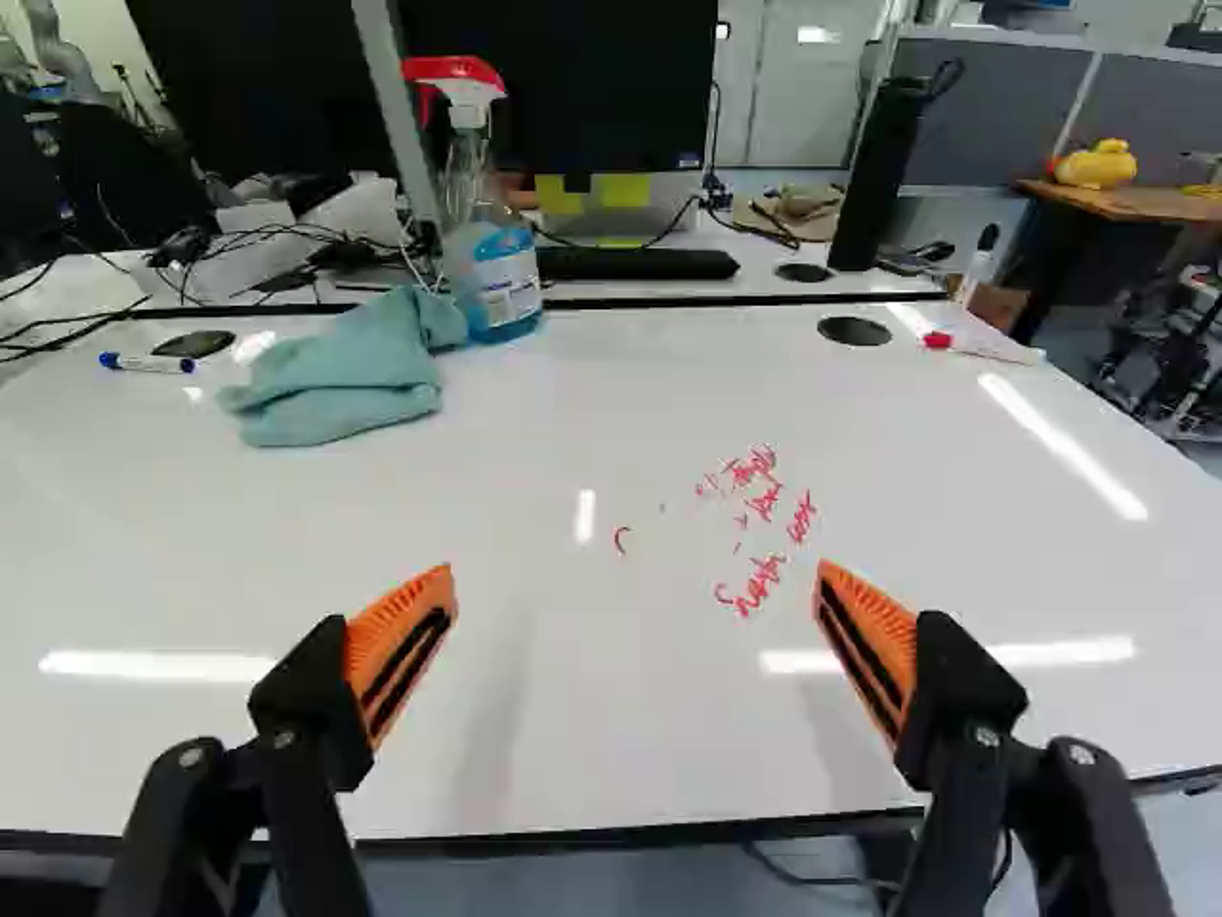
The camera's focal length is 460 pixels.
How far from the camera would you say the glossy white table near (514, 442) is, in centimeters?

It's 40 centimeters away.

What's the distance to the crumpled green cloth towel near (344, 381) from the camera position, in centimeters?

42 centimeters from the camera.

